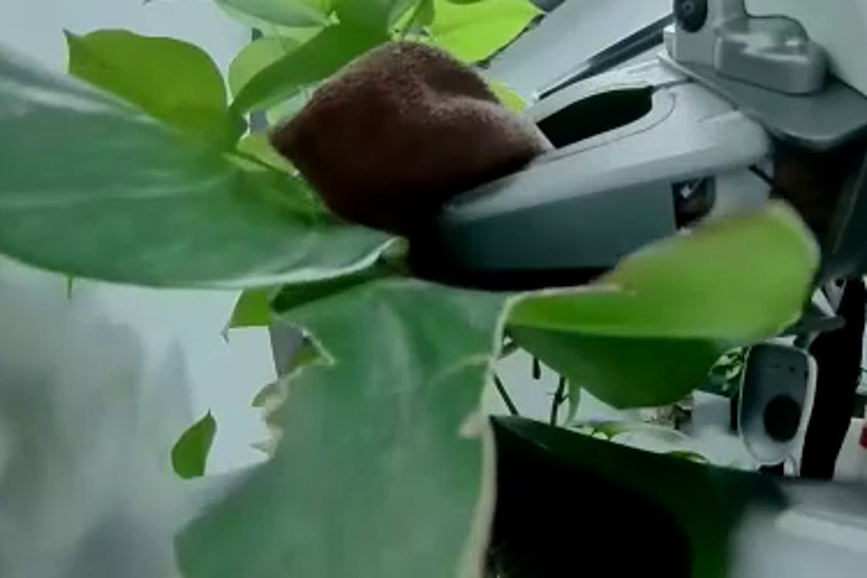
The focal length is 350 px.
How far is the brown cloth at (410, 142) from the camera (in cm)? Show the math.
Physical size ≈ 4.6 cm
Edge pixels: (346, 70), (457, 195)
Apparent size = √((457 − 346)² + (195 − 70)²) = 167 px
Depth = focal length × physical size / apparent size = 350 × 4.6 / 167 = 9.6 cm
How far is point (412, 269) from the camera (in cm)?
11.7
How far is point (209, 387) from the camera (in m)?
0.557
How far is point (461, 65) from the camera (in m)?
0.101
